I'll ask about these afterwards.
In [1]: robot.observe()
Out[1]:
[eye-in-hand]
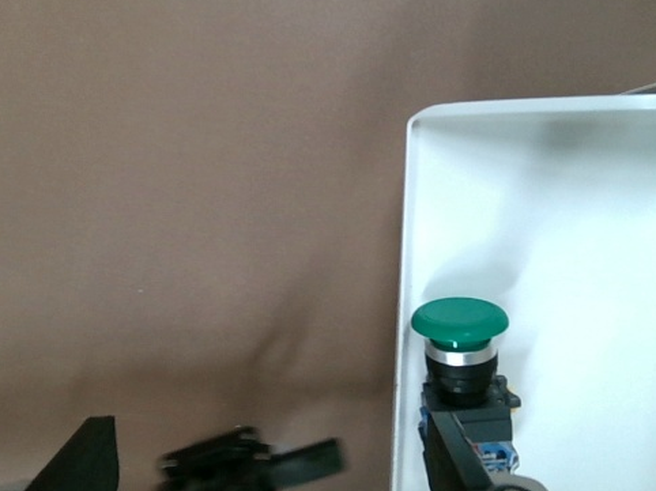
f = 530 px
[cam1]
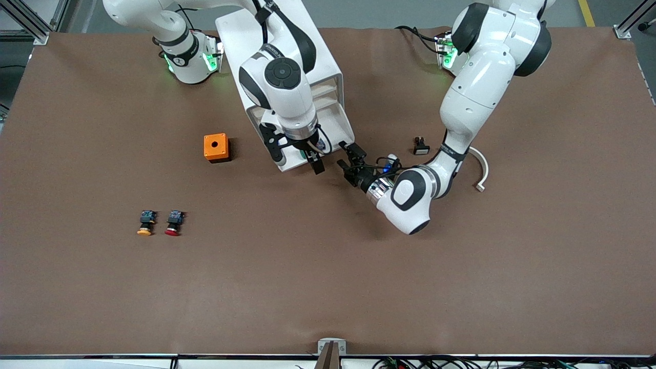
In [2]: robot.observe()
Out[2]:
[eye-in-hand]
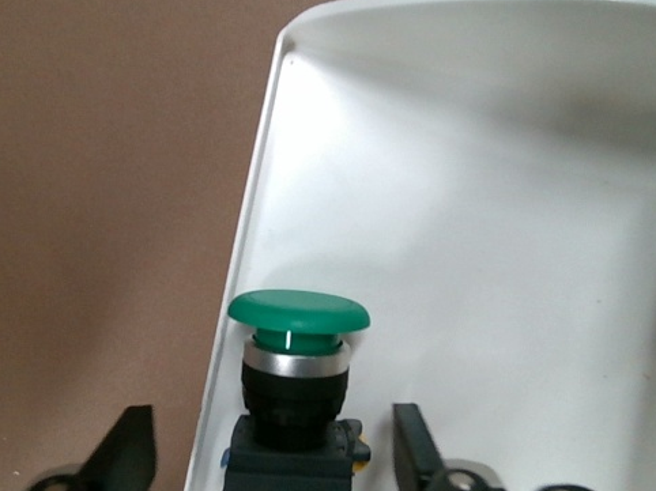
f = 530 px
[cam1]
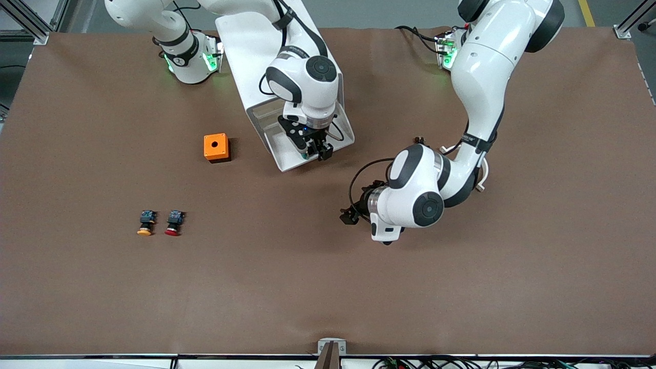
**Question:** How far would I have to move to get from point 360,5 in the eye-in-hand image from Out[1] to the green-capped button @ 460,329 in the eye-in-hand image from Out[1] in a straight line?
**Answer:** About 19.2cm

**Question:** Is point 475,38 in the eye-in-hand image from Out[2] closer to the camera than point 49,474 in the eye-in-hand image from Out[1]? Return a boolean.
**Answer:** False

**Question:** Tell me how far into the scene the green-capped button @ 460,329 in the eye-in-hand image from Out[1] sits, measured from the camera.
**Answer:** About 20.7cm

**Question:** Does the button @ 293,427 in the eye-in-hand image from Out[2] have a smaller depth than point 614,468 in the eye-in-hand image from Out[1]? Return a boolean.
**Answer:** True

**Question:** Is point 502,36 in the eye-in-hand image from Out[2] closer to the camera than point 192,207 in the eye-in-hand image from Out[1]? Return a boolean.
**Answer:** True

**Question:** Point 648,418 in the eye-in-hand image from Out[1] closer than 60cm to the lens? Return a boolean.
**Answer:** True

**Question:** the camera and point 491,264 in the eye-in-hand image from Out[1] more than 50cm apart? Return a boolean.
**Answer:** False

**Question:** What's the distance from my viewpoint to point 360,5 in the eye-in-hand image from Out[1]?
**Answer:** About 29.4cm

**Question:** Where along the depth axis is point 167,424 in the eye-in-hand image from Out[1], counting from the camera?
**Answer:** About 34.9cm

